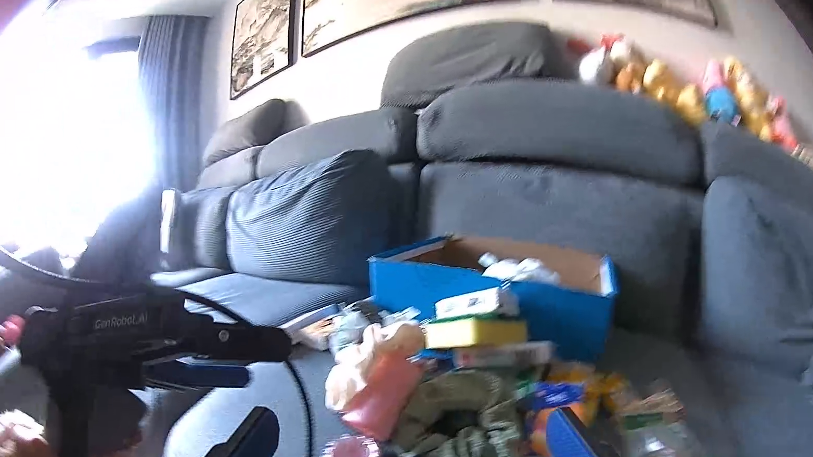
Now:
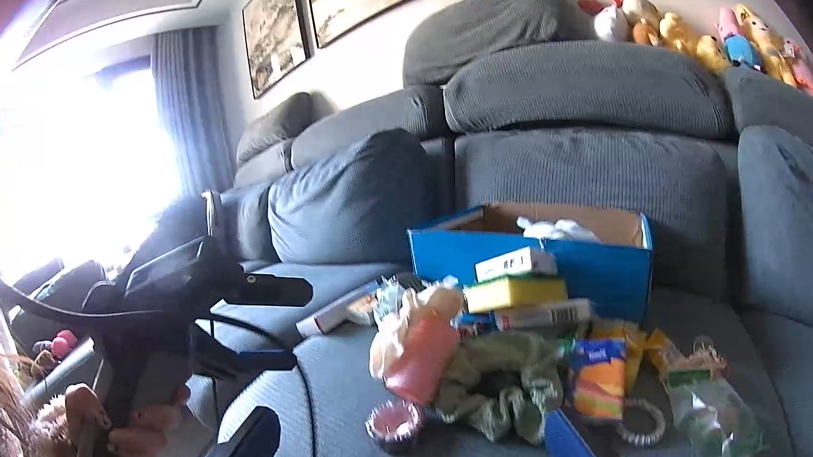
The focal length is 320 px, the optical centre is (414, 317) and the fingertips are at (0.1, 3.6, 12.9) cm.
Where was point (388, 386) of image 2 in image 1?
[345, 420]
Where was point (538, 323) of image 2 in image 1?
[498, 362]
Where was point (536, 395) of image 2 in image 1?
[494, 436]
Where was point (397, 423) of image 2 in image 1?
out of view
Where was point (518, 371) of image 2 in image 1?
[477, 412]
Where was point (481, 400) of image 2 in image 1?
[441, 438]
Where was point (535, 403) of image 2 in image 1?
[493, 444]
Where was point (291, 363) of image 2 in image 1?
[244, 380]
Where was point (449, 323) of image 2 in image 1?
[409, 358]
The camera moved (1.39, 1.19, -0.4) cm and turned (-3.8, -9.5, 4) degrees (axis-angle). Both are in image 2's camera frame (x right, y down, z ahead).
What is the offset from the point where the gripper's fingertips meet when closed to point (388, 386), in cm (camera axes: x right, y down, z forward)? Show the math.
Same point in image 1: (345, 420)
Lens distortion: too large to triangulate
Depth ≈ 25.5 cm
Right of the camera = (x - centre x) · depth / focal length = (388 - 414) · 25.5 / 320 = -2.1 cm
Down from the camera = (y - centre y) · depth / focal length = (386 - 317) · 25.5 / 320 = 5.5 cm
Offset = (right, down, depth) - fingertips = (-2.1, 5.5, 25.5) - (0.1, 3.6, 12.9) = (-2.2, 1.9, 12.6) cm
Would closing now pinch that exact spot? no
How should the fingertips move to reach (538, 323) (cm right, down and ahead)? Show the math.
Same point in image 1: (498, 362)
Lens distortion: too large to triangulate
Depth ≈ 29.4 cm
Right of the camera ≈ 12.1 cm
Down from the camera ≈ 0.5 cm
Offset = (right, down, depth) - fingertips = (12.1, 0.5, 29.4) - (0.1, 3.6, 12.9) = (12.0, -3.1, 16.5) cm
Would closing now pinch that exact spot? no
